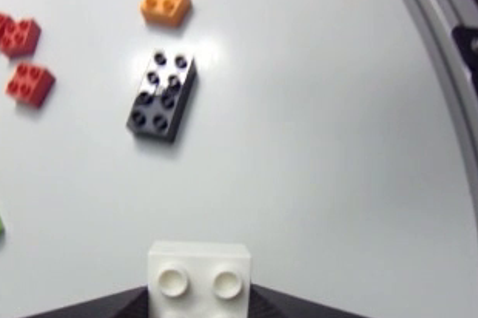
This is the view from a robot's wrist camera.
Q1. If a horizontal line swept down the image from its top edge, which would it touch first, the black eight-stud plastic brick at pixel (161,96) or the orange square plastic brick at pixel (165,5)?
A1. the orange square plastic brick

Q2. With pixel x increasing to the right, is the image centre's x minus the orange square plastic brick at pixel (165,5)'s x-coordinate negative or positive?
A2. positive

